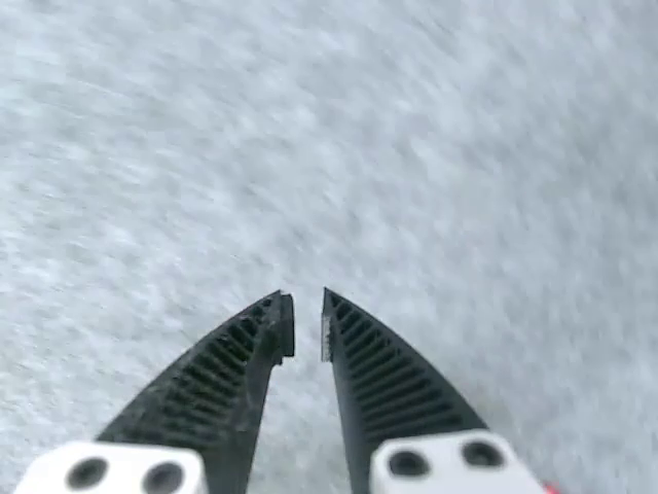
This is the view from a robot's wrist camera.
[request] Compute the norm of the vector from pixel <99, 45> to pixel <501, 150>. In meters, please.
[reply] They're about 0.198 m apart.
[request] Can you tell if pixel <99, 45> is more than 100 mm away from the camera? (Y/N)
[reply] Y
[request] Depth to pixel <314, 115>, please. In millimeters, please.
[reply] It's 228 mm away.
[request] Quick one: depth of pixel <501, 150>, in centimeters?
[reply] 23.6 cm.
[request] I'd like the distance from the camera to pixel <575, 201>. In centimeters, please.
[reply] Estimated at 24.5 cm.
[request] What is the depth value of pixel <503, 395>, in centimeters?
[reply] Pixel <503, 395> sits about 27.7 cm away.
